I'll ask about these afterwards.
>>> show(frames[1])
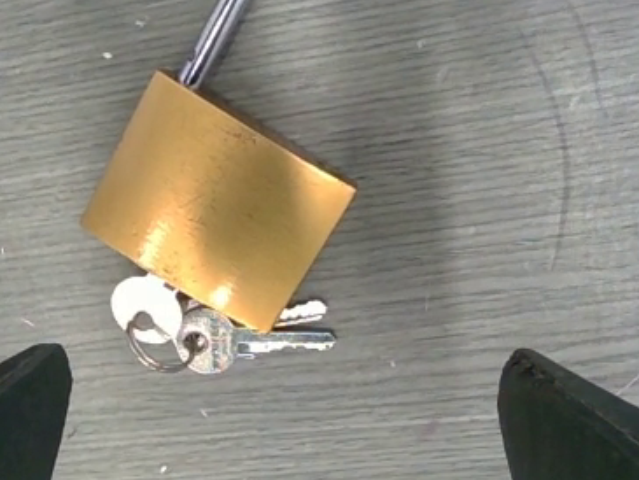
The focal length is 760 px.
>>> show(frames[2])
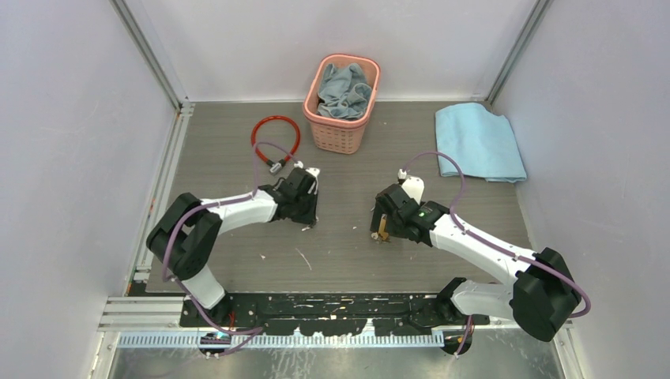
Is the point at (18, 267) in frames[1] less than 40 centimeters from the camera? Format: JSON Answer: {"result": true}
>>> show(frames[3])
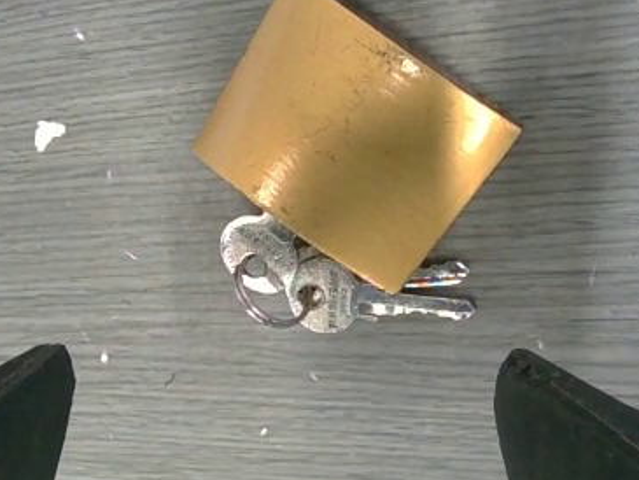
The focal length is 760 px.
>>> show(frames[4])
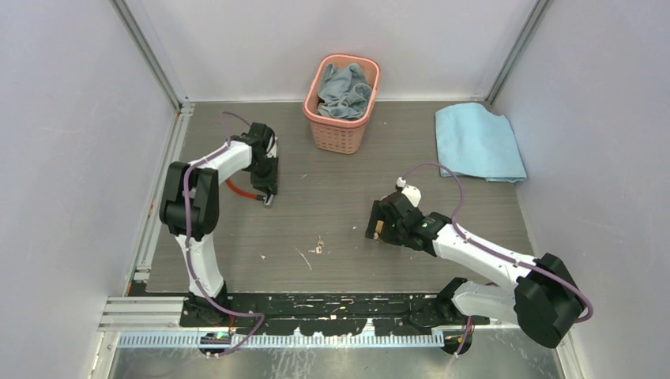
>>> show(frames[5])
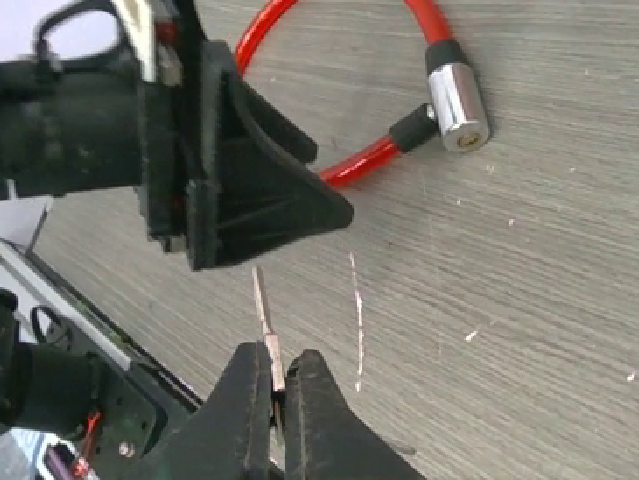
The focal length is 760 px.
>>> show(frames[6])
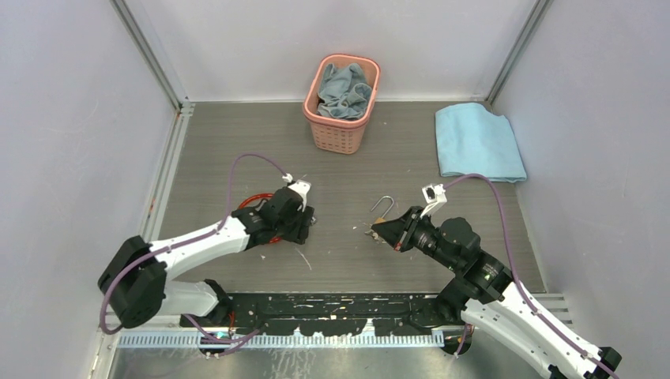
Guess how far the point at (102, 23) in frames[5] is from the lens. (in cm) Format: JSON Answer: {"result_cm": 79.0}
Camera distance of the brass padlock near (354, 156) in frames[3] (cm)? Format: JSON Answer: {"result_cm": 15.7}
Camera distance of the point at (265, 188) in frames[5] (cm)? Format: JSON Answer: {"result_cm": 33.9}
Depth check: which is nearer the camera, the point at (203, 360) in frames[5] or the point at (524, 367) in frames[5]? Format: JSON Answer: {"result": "point at (524, 367) in frames[5]"}
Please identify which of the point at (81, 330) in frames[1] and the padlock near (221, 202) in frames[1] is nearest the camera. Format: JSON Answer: {"result": "padlock near (221, 202) in frames[1]"}
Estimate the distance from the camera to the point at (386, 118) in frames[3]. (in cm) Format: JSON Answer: {"result_cm": 15.3}
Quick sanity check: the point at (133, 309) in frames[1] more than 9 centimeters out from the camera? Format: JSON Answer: {"result": true}
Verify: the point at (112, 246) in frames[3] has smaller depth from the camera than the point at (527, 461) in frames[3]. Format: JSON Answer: {"result": false}
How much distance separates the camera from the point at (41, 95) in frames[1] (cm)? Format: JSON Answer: {"result_cm": 19.7}
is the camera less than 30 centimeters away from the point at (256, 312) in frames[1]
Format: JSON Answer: {"result": true}
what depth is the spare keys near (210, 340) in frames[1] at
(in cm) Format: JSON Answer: {"result_cm": 20.8}
